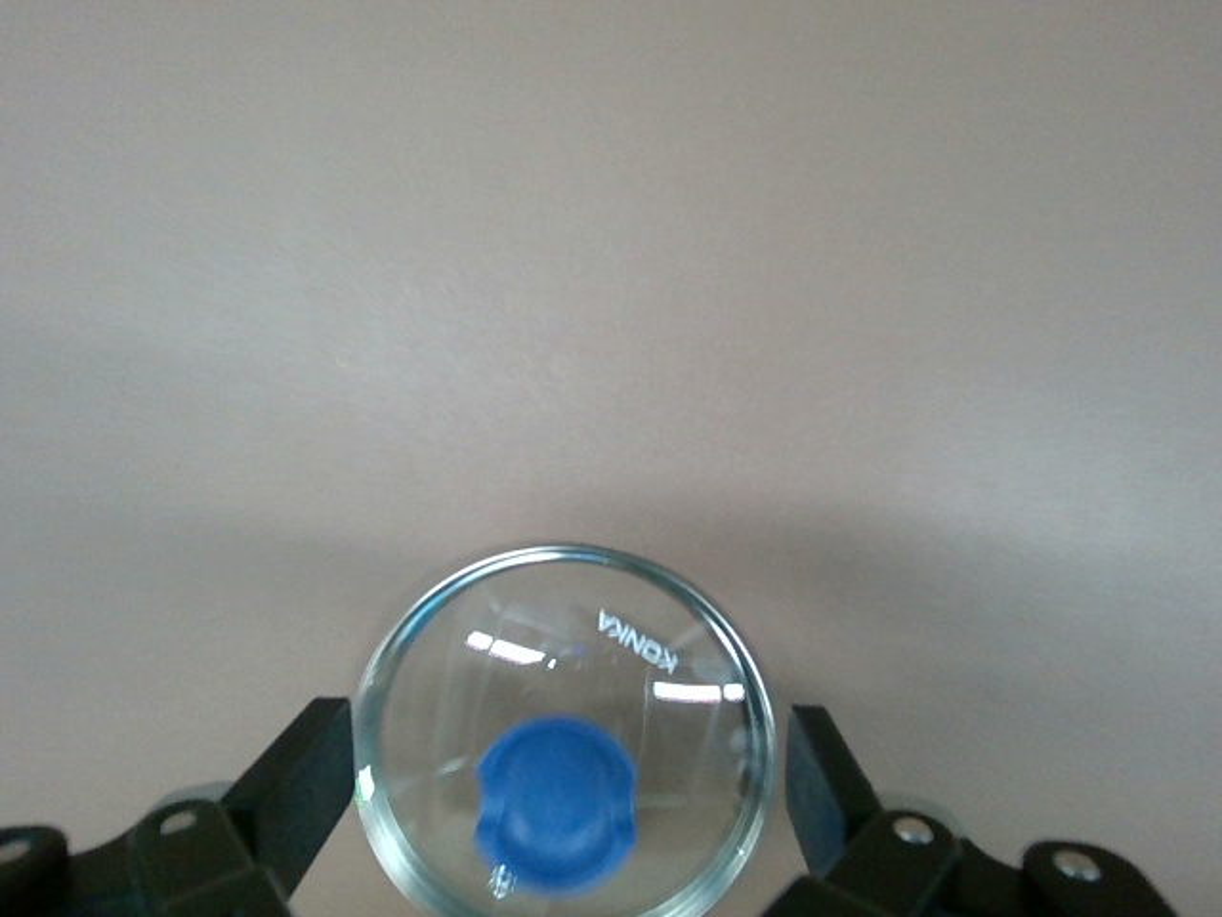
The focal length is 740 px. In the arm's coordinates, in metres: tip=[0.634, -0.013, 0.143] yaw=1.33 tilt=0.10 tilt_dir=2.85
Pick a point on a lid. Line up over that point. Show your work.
Lid: pixel (566, 734)
Going straight down, the gripper lands at: (591, 621)
Gap right in the image ~ -0.007 m
Gap up in the image ~ -0.029 m
Image right, in the arm's axes = (cos(yaw), sin(yaw)) = (cos(1.33), sin(1.33)) = (0.238, 0.971)
Image up, in the arm's axes = (-sin(yaw), cos(yaw)) = (-0.971, 0.238)
Move = gap right * image right + gap up * image up = -0.007 * (0.238, 0.971) + (-0.029) * (-0.971, 0.238) = (0.026, -0.014) m
New position = tip + move = (0.634, -0.013) + (0.026, -0.014) = (0.660, -0.027) m
Length of the move = sqrt(0.026**2 + (-0.014)**2) = 0.030 m
Lined up to begin with (within 0.02 m)? 0.030 >= 0.02, so no
